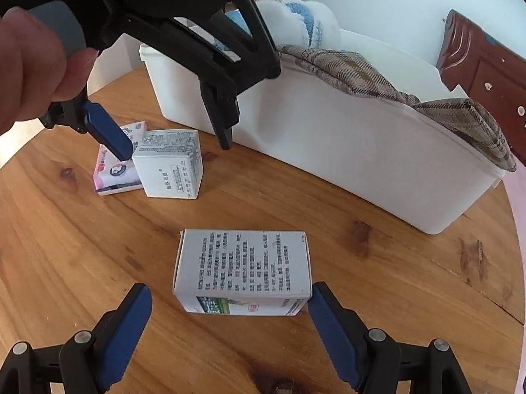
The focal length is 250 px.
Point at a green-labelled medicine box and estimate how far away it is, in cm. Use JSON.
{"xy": [241, 270], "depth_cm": 10.3}
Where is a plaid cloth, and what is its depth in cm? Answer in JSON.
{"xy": [366, 75], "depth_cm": 7.9}
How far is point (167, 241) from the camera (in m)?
0.153
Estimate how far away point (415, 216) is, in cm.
14.1
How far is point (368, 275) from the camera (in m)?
0.132
